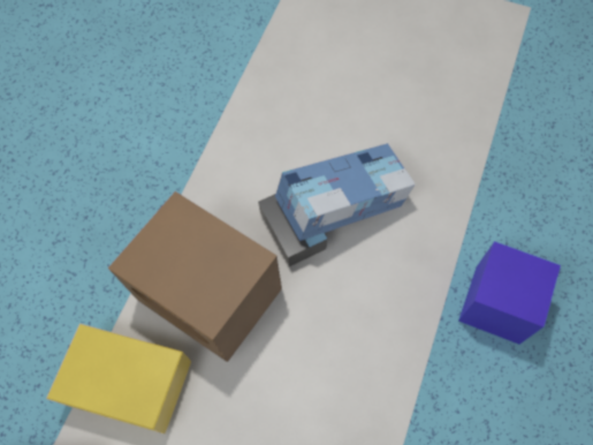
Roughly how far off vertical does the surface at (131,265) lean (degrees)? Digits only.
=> 90
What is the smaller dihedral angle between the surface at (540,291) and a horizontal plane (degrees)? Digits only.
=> 0
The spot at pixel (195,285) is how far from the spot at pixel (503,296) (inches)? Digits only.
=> 8
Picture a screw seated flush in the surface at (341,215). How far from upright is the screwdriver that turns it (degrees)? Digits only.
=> 90
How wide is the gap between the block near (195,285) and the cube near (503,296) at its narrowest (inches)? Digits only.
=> 5
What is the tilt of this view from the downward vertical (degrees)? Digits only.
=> 27
